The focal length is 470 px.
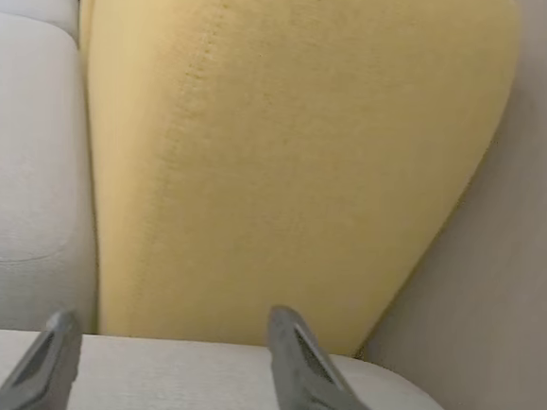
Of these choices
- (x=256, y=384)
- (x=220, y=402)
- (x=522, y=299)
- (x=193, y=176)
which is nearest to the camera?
(x=220, y=402)

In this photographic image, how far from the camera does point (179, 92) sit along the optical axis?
0.367 m

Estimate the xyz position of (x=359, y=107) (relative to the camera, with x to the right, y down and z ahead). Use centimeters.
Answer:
(6.1, -7.1, 38.9)

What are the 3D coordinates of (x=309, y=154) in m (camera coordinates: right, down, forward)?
(0.026, -0.038, 0.394)

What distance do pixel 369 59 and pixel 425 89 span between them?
5.5cm

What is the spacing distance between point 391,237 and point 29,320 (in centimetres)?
36.5

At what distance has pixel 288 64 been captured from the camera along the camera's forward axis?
0.359m

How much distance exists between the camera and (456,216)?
1.637ft

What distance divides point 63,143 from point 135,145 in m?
0.306

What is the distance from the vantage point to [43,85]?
81.5 centimetres

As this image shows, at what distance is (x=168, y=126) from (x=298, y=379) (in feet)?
1.041

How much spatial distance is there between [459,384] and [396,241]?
150 mm

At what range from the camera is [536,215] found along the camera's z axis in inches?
17.33

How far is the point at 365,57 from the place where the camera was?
1.225 feet

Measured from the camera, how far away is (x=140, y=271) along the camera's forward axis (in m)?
0.428

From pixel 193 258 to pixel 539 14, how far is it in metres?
0.361

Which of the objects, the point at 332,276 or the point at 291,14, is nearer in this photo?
the point at 291,14

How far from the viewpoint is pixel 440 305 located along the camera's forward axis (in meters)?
0.497

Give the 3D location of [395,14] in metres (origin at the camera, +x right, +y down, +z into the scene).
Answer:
(0.080, -0.129, 0.371)

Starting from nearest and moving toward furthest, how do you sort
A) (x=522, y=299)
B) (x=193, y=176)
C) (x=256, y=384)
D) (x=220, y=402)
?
(x=220, y=402), (x=256, y=384), (x=193, y=176), (x=522, y=299)

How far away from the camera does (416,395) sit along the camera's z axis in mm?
422

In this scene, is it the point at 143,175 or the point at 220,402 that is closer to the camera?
the point at 220,402

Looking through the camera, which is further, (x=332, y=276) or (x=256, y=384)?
(x=332, y=276)
